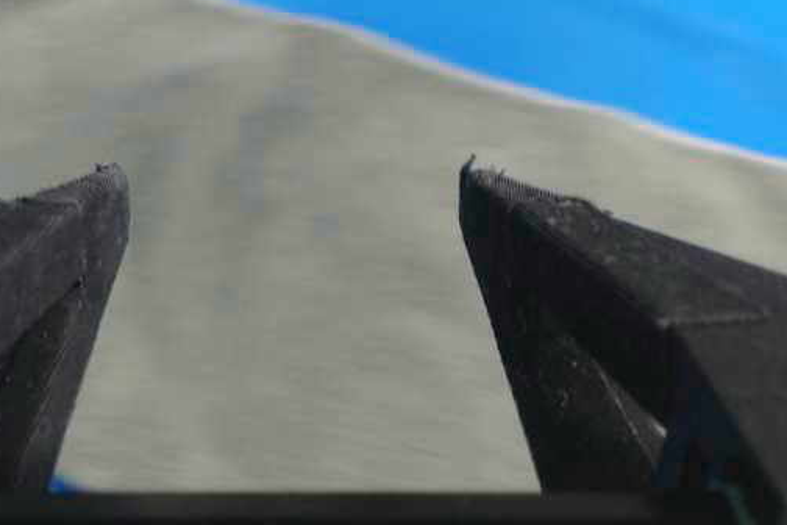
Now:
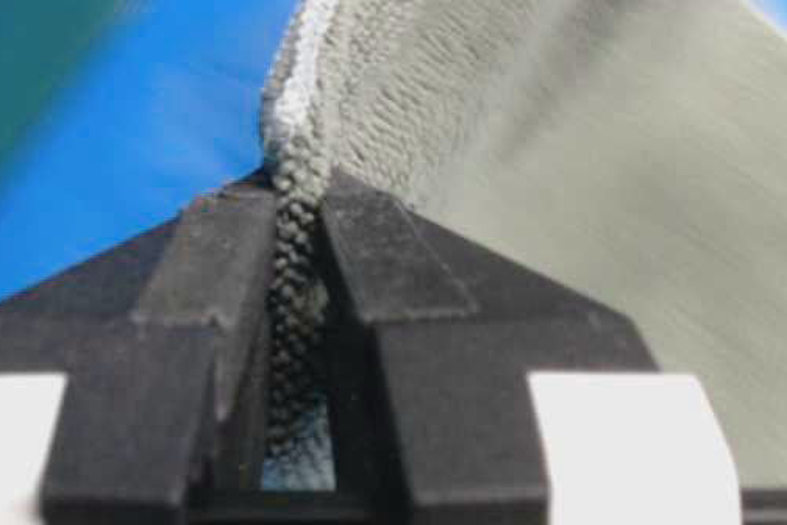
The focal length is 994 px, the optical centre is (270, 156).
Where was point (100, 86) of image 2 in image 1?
out of view
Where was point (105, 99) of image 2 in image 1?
out of view
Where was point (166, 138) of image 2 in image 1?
out of view
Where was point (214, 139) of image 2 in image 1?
out of view
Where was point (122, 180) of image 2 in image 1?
out of view
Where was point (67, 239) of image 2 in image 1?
out of view
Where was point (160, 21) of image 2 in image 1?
out of view
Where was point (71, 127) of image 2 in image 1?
out of view
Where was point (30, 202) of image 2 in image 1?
out of view
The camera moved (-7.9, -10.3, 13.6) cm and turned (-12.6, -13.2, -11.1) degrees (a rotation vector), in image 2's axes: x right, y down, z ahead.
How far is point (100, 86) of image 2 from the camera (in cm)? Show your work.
Match in image 1: out of view, so can't triangulate
Estimated depth ≈ 29.7 cm
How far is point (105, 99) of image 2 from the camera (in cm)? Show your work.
Match in image 1: out of view, so can't triangulate
Estimated depth ≈ 29.5 cm
